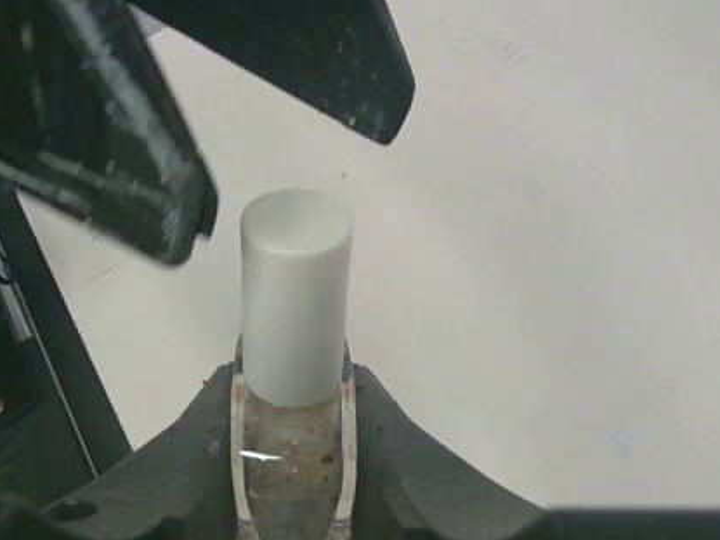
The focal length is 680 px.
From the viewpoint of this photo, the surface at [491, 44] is 26.4 inches away.
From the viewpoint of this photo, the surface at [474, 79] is 25.6 inches away.
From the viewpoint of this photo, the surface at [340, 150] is 24.7 inches away.
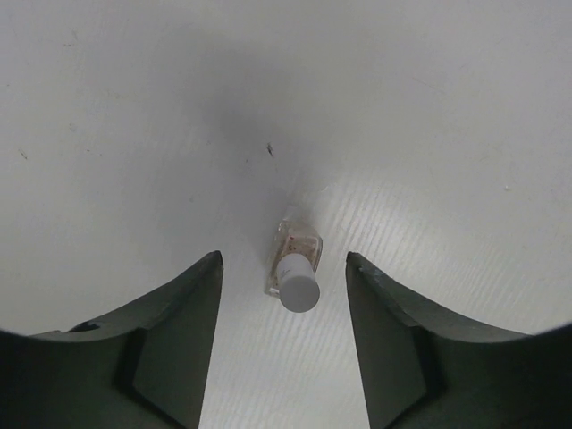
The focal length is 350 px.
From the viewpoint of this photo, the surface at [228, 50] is 6.9 inches away.
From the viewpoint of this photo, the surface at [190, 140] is 7.1 inches away.
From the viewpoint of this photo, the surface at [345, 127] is 7.2 inches away.
